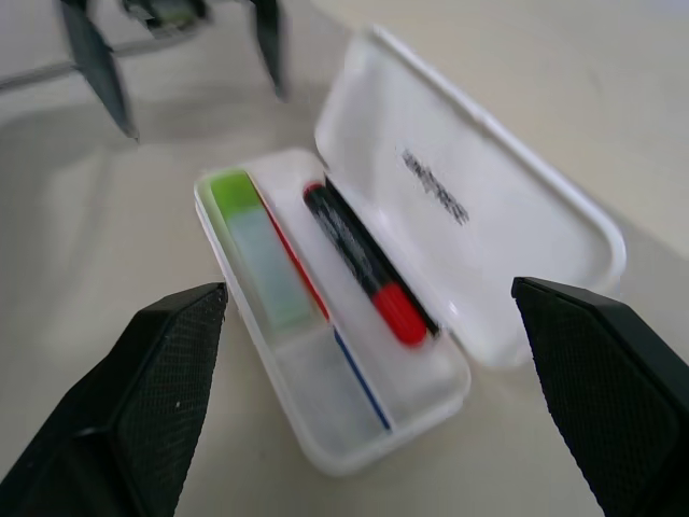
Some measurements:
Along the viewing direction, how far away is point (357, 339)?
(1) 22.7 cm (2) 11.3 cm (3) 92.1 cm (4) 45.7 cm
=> (1)
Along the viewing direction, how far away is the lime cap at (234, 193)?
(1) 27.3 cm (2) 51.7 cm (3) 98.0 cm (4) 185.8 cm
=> (1)
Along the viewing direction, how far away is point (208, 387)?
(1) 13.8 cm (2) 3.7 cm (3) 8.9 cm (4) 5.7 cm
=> (3)
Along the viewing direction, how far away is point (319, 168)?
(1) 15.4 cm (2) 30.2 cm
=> (2)
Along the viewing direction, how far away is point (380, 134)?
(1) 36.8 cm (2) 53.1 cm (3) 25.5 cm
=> (3)
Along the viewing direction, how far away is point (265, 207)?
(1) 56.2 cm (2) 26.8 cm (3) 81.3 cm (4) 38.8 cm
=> (2)
